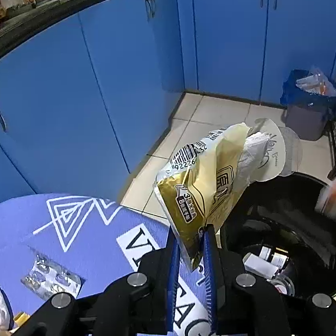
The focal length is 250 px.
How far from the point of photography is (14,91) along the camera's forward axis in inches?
17.47

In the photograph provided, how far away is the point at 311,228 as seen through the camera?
1.347 feet

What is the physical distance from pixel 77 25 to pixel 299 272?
2.680 ft

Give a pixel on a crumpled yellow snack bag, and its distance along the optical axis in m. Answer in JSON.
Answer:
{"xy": [208, 191], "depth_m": 0.101}

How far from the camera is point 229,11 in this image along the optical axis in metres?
0.990

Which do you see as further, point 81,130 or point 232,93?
point 232,93

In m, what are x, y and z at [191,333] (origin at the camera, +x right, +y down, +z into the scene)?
(0.018, 0.146, 0.181)

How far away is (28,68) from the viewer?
1.515 ft

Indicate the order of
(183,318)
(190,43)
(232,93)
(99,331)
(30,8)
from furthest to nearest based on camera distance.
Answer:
(232,93), (190,43), (30,8), (183,318), (99,331)

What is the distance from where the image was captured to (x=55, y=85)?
55.6 centimetres

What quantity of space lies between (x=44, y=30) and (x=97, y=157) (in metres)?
0.450

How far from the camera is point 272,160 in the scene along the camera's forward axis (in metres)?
0.123

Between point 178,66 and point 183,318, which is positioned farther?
point 178,66

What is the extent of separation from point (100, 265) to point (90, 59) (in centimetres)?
60.7

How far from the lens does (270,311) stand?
0.182 ft

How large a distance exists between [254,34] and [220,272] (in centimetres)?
124.7

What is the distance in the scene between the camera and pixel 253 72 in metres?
1.196

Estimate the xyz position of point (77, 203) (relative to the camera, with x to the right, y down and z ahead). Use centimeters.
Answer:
(-11.5, 4.4, 29.3)

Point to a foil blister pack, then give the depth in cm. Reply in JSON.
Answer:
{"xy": [50, 276], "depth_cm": 22.9}
